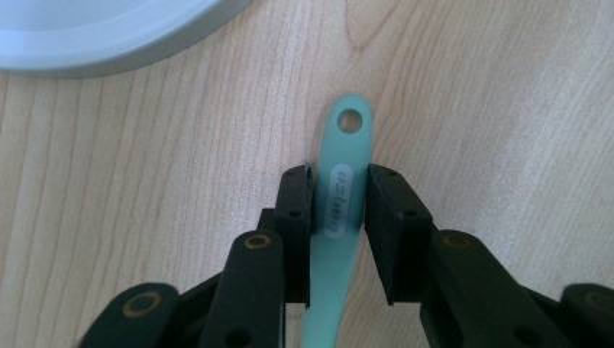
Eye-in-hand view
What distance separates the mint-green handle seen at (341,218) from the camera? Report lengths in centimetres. Estimated at 9.2cm.
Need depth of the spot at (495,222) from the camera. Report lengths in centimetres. Roughly 10.8cm.
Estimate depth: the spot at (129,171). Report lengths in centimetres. Its depth is about 11.4cm.
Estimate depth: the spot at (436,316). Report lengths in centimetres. Somewhere near 6.6cm.
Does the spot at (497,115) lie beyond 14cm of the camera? No.
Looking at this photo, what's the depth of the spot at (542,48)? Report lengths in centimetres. About 10.0cm.
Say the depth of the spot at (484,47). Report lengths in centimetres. I'd estimate 10.1cm.
